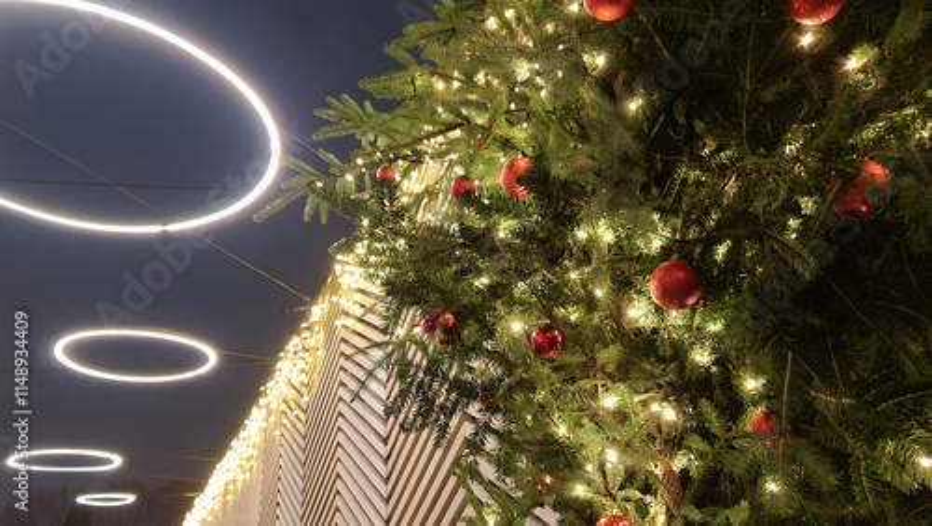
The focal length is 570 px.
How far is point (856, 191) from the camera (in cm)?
75.2
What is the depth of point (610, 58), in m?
0.897
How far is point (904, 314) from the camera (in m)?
0.760
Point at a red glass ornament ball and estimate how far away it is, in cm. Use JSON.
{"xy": [858, 191], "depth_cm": 75.1}
